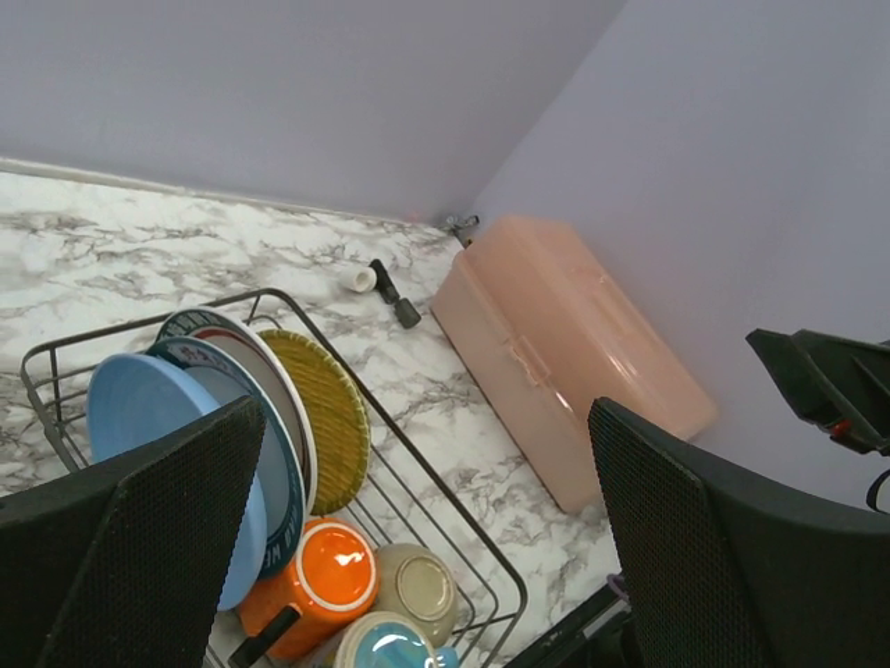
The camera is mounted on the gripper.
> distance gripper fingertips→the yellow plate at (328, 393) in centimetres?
That's about 34.4 cm.
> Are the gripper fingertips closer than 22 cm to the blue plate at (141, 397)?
no
